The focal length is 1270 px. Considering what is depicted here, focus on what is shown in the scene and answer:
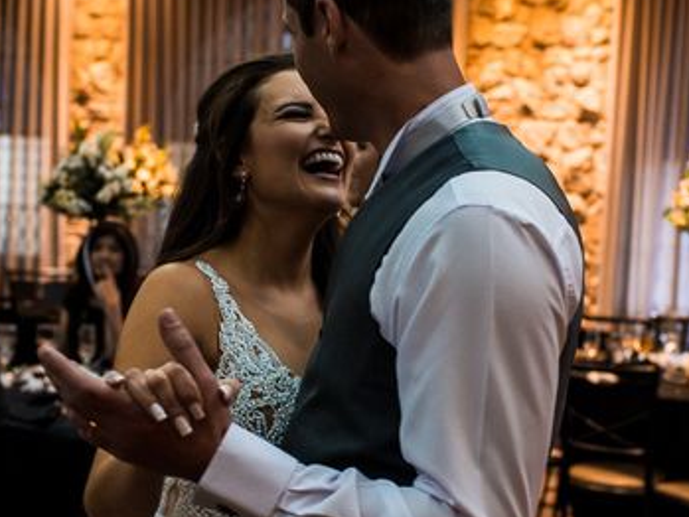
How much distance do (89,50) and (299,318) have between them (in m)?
9.01

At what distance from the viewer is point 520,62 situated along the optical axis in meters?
9.03

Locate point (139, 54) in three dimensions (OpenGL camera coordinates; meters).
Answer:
(-1.62, 1.61, -10.19)

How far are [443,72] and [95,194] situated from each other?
425 cm

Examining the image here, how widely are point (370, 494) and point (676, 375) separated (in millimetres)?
4946

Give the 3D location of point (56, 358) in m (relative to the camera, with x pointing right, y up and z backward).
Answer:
(-0.24, -0.08, -1.08)

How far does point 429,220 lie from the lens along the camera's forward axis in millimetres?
1129

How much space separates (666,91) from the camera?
27.4 feet

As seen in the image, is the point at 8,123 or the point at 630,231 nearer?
the point at 630,231

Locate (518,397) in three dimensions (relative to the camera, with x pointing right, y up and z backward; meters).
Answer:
(0.15, -0.12, -1.10)

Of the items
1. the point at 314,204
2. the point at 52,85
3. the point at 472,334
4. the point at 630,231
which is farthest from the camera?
the point at 52,85

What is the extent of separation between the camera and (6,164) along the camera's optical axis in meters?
10.5

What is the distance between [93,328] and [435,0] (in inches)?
121

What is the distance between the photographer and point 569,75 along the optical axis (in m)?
8.87

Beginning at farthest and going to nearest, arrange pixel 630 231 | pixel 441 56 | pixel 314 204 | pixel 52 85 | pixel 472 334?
1. pixel 52 85
2. pixel 630 231
3. pixel 314 204
4. pixel 441 56
5. pixel 472 334

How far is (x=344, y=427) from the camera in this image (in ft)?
3.94

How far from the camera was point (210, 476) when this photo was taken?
3.71 ft

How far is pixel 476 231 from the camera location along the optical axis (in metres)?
1.10

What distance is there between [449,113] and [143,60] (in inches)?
362

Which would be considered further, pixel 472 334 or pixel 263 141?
pixel 263 141

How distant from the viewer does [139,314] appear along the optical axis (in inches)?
64.5

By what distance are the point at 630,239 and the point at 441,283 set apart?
7679mm

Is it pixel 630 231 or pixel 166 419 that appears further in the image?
pixel 630 231
